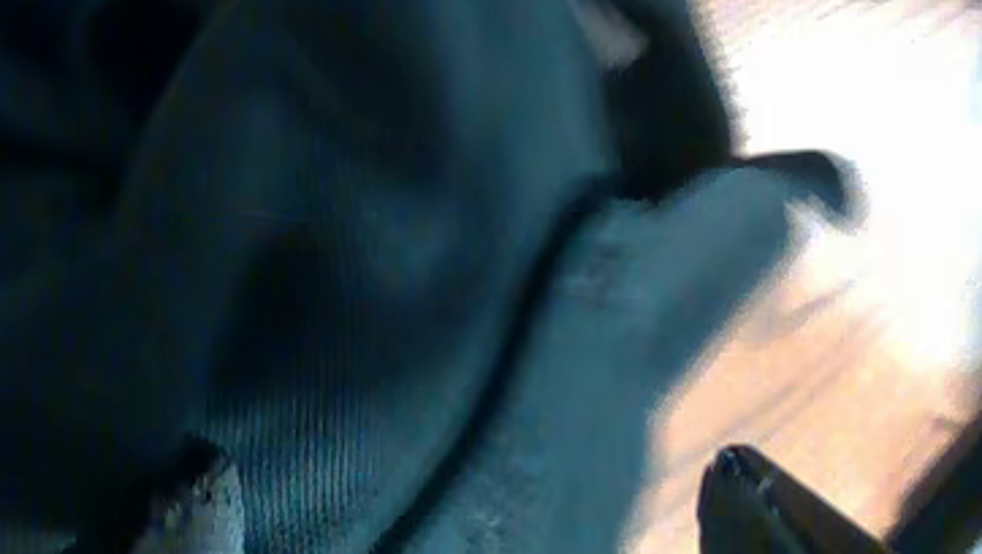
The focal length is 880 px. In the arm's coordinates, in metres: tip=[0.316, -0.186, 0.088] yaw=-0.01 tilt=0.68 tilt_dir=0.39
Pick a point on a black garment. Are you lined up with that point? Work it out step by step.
Black garment: pixel (126, 150)
Spot straight below the gripper: (167, 264)
Gap right in the image ≈ -0.008 m
Gap up in the image ≈ 0.025 m
Image right, in the arm's axes = (cos(yaw), sin(yaw)) = (cos(-0.01), sin(-0.01)) = (1.000, -0.010)
Image up, in the arm's axes = (-sin(yaw), cos(yaw)) = (0.010, 1.000)
Move = gap right × image right + gap up × image up = -0.008 × (1.000, -0.010) + 0.025 × (0.010, 1.000) = (-0.008, 0.025) m
New position = tip + move = (0.316, -0.186) + (-0.008, 0.025) = (0.308, -0.161) m
Length of the move = √((-0.008)² + 0.025²) = 0.026 m
Lined up (within 0.02 m)? 0.026 ≥ 0.02, so no
